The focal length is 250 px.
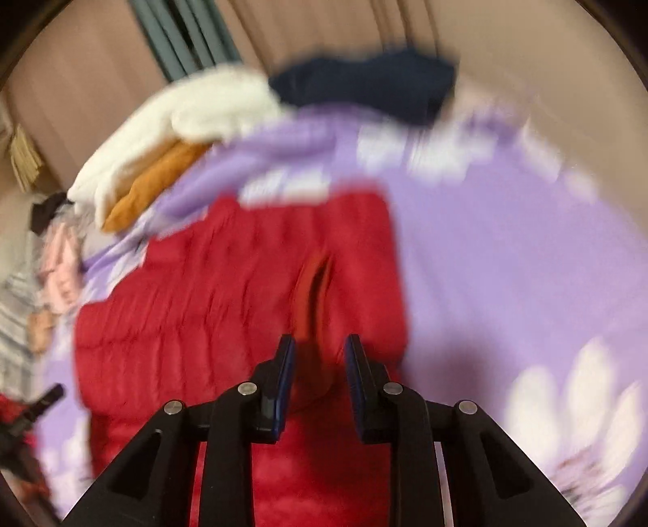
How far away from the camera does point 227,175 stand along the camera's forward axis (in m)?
0.38

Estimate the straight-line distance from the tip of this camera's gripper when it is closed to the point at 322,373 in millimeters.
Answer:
30

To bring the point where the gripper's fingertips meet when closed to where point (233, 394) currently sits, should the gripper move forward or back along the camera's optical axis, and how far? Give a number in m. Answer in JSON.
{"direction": "back", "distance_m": 0.055}

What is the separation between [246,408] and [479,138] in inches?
16.88

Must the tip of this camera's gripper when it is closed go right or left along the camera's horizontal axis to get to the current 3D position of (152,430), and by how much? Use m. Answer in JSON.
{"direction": "left", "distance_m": 0.054}

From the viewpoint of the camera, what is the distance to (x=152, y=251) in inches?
12.73

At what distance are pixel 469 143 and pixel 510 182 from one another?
0.10 metres

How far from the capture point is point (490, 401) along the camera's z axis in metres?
0.13

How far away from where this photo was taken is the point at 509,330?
15.4cm

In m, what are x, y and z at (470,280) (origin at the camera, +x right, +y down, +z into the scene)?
(0.128, 0.002, 0.190)

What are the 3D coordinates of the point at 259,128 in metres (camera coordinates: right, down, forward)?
(-0.109, -0.256, 0.363)

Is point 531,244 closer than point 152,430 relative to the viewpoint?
No

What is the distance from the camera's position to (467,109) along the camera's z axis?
12.07 inches

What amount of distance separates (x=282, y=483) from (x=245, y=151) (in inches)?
17.00

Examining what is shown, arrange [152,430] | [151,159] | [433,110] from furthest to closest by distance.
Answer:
[151,159] → [433,110] → [152,430]

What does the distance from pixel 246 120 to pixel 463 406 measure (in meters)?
0.50

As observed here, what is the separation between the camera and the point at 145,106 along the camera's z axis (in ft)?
1.19

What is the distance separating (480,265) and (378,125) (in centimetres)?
26.1

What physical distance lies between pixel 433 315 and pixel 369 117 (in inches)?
11.98

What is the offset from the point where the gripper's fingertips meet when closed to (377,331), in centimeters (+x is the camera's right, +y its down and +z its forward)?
(3.6, 0.0, 3.6)

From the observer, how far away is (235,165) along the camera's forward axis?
1.211 feet

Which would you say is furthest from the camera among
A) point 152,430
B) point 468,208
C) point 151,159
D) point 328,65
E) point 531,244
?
point 151,159

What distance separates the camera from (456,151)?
289mm

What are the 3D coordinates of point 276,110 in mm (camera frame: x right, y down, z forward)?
(-91, -323, 397)

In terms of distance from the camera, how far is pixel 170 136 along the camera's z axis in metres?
0.37

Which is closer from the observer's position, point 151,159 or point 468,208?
point 468,208
